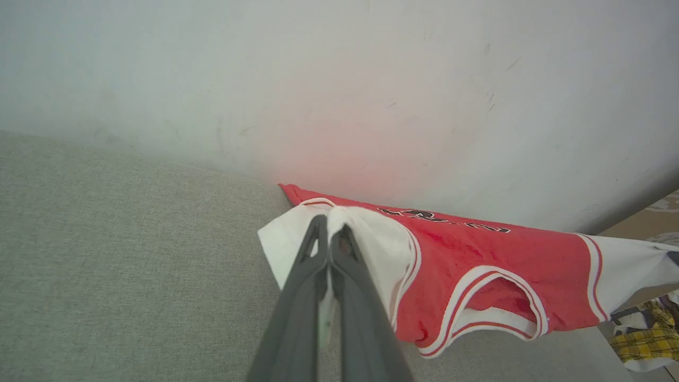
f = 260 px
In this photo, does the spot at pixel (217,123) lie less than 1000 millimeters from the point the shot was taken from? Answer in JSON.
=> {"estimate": true}
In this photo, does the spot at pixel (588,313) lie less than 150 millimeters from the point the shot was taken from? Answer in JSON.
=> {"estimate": false}
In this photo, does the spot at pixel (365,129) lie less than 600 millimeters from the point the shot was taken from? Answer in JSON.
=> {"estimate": true}
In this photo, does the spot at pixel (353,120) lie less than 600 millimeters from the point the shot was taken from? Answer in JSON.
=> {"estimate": true}
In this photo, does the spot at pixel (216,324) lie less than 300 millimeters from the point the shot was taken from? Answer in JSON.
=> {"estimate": true}
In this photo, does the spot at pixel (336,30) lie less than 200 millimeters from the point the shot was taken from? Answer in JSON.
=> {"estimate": false}
